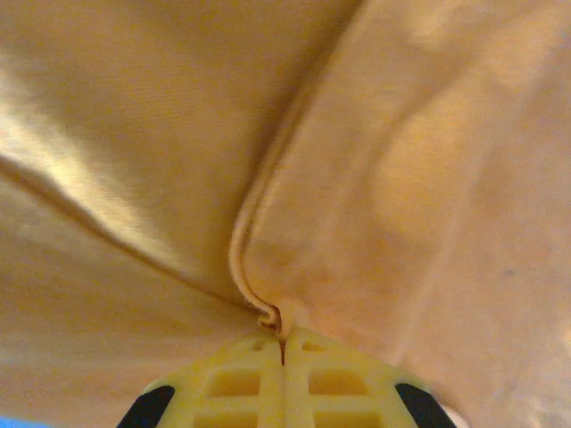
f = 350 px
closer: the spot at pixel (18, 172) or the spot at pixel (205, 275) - The spot at pixel (18, 172).
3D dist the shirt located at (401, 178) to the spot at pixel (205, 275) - 6 centimeters.
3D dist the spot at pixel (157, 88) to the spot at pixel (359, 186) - 5 centimeters.
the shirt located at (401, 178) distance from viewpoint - 9 centimeters.
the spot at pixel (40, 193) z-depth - 7 centimeters.
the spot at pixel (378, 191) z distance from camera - 9 centimeters.
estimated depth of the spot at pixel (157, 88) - 7 centimeters.
